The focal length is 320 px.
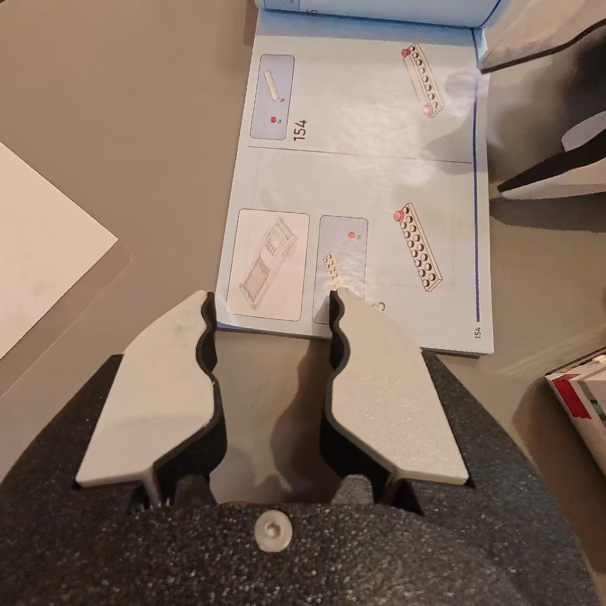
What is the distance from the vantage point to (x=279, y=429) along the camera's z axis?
13.8 centimetres

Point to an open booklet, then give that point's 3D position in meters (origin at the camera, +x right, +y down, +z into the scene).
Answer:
(359, 184), at (0.028, -0.059, 0.167)

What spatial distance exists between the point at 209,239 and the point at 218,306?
0.036 m

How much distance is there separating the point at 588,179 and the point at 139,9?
10.01 inches

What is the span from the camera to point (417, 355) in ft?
0.306

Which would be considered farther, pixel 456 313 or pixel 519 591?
pixel 456 313

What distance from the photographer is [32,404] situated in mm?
131

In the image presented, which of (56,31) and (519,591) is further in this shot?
(56,31)

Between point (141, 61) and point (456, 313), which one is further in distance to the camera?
point (141, 61)

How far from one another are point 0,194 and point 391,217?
20.2 centimetres

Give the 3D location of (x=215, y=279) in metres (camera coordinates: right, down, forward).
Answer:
(-0.044, -0.011, 0.152)

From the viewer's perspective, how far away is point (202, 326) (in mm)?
99

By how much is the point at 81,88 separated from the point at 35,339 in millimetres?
143

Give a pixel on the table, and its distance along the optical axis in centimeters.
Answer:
[151, 102], 17.4 centimeters

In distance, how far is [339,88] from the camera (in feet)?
0.590

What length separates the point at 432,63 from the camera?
187 millimetres

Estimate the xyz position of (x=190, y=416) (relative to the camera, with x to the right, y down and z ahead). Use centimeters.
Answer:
(-2.6, 2.6, 7.0)

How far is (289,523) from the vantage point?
0.049m

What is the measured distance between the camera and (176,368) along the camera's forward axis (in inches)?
3.23
